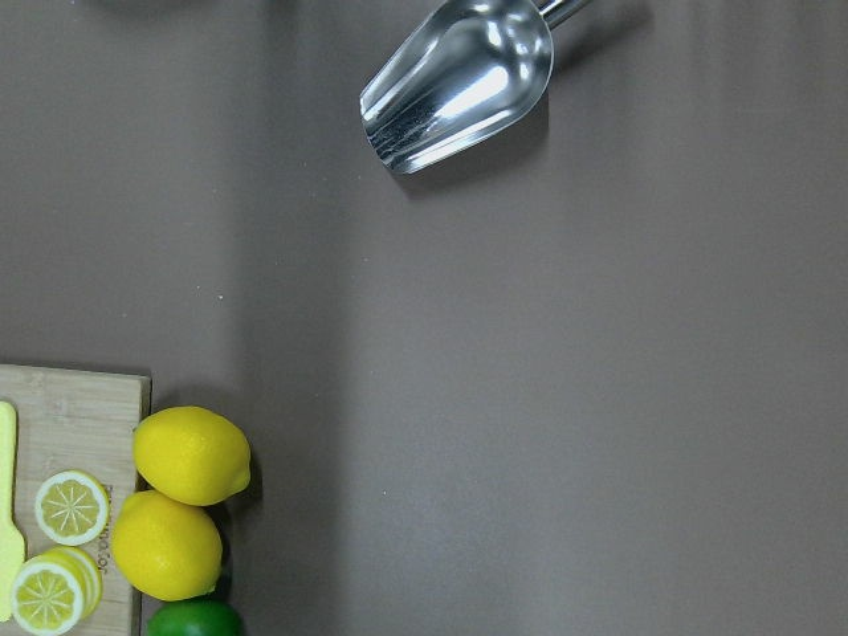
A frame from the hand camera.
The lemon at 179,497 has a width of 0.081 m.
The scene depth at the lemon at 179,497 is 0.438 m.
